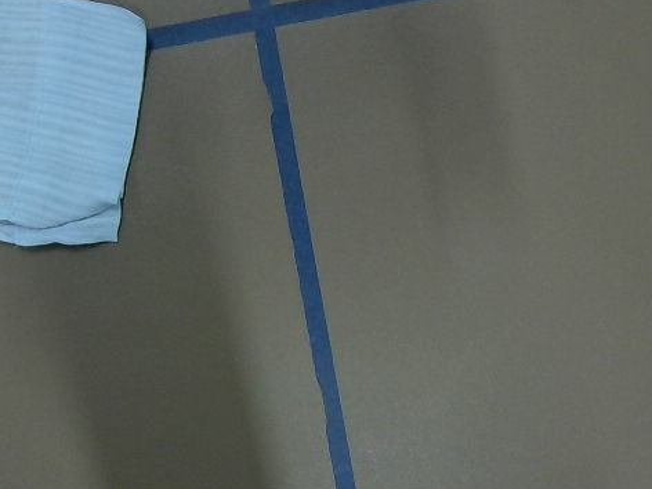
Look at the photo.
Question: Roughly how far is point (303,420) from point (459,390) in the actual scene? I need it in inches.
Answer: 3.2

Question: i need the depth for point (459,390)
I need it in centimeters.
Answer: 32.4

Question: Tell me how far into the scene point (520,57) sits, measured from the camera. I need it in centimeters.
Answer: 30.8

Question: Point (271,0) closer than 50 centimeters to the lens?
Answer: Yes

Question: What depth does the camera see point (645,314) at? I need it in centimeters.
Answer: 31.9

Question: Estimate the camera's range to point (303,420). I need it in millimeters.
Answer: 327

